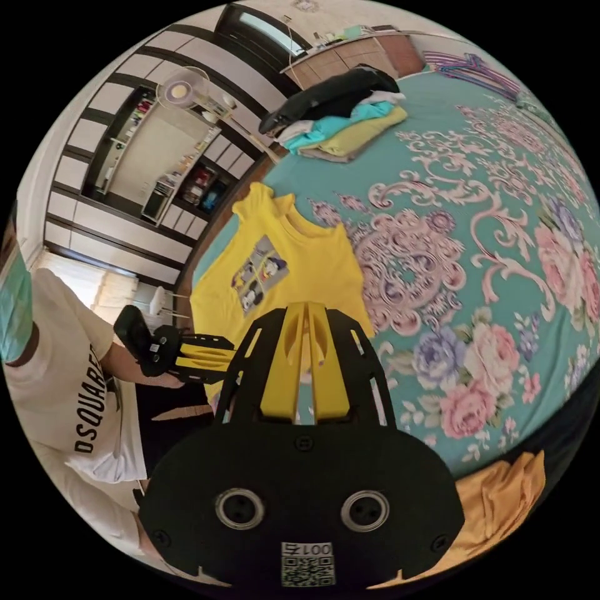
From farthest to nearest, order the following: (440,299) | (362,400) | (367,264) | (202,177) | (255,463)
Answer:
(202,177) → (367,264) → (440,299) → (362,400) → (255,463)

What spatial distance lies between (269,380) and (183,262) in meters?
3.541

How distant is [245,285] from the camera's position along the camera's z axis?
48.0 centimetres

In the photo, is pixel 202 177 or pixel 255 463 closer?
pixel 255 463

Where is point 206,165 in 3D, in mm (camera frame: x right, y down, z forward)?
(-1318, -1958, 1767)

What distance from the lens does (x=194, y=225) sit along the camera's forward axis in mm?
2354

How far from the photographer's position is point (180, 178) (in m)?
1.701

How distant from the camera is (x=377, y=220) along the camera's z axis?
29.0cm

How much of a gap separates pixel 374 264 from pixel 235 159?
8.964 ft

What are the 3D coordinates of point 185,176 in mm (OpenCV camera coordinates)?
(-1545, -1735, 1653)

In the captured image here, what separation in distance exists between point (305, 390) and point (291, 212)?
1.387ft

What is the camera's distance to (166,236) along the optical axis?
221.9cm

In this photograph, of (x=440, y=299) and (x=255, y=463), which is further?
(x=440, y=299)

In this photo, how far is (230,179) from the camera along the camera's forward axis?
205.3cm

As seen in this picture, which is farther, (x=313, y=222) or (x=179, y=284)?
(x=179, y=284)

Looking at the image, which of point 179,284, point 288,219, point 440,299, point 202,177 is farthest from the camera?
point 179,284

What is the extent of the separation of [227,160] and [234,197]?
56.8 cm

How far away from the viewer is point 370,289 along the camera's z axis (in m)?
0.273

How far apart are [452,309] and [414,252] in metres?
0.106

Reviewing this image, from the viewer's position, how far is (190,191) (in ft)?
6.586

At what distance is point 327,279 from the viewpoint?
32.1 centimetres

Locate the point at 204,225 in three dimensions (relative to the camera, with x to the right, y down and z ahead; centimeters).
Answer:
(-158.7, -133.4, 243.9)

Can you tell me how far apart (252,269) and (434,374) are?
473 mm
